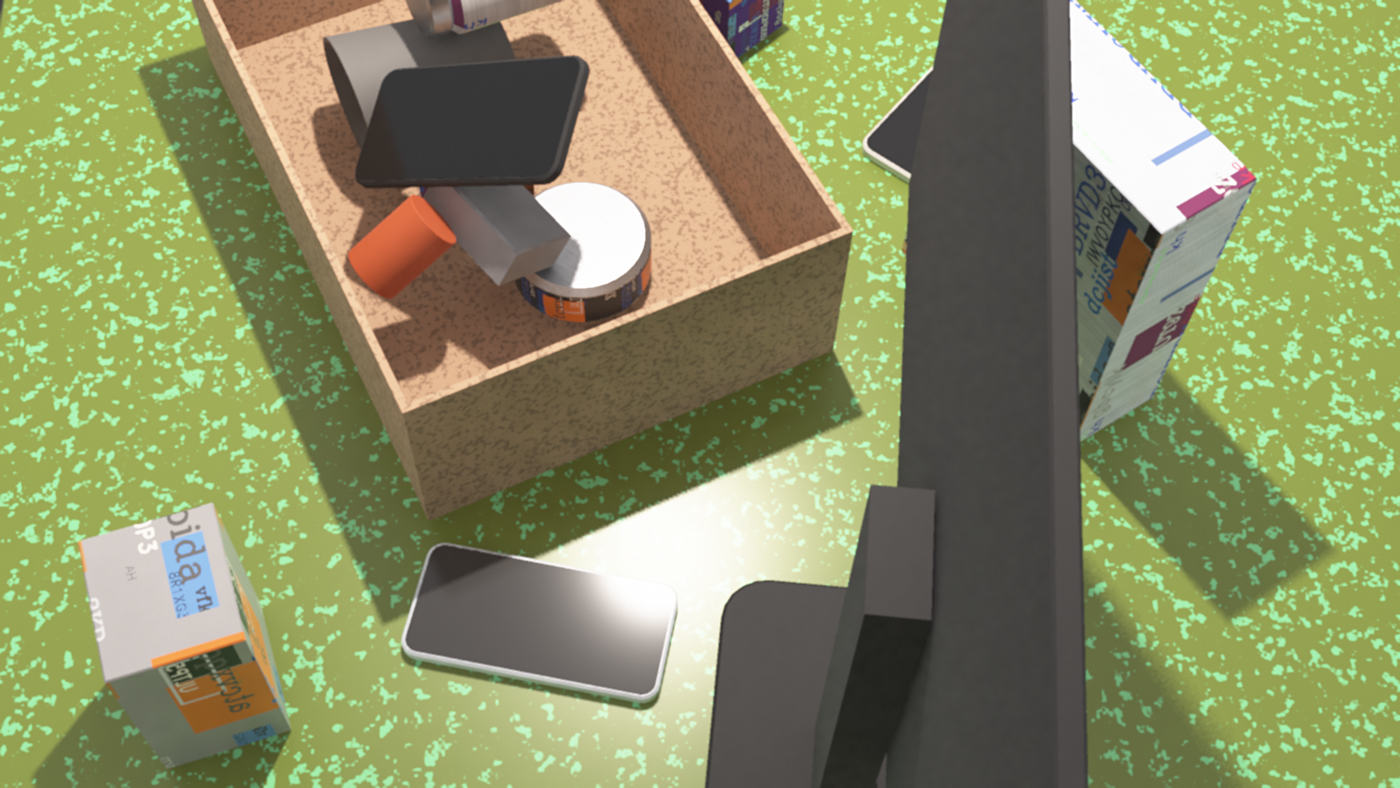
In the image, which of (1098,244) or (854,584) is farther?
(1098,244)

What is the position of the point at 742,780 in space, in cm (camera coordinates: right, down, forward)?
(2.2, 19.9, 89.3)

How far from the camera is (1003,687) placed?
47.8 centimetres

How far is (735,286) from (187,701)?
1.141ft

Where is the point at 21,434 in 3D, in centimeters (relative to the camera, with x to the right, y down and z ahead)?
(-39.0, 2.3, 99.8)

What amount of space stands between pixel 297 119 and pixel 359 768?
1.435 ft

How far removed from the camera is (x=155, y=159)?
3.618 feet

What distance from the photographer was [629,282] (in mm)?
1023

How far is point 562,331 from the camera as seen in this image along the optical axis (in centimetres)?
104.0

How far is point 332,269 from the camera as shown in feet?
3.026

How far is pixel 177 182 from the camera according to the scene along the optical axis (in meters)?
1.094

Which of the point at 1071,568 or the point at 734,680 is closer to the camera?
the point at 1071,568

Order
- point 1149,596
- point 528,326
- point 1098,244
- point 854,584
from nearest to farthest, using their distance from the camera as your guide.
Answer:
point 854,584 → point 1098,244 → point 1149,596 → point 528,326

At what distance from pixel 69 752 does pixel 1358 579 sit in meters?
0.703

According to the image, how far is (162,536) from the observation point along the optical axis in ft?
2.735

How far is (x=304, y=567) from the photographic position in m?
0.960

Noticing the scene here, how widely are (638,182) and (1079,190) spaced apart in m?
0.323
